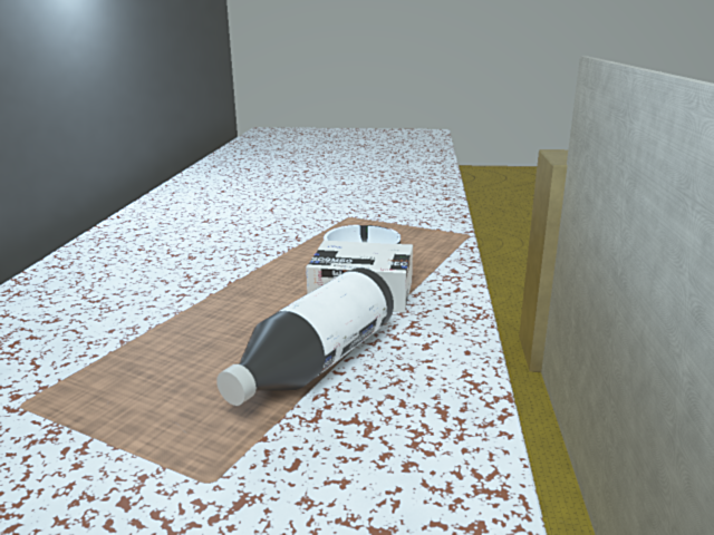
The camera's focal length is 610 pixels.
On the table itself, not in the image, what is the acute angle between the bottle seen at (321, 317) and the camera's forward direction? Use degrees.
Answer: 33 degrees
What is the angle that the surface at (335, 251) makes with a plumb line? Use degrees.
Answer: 90 degrees
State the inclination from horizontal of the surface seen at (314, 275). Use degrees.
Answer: 90 degrees
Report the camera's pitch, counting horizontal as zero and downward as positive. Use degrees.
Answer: 22 degrees
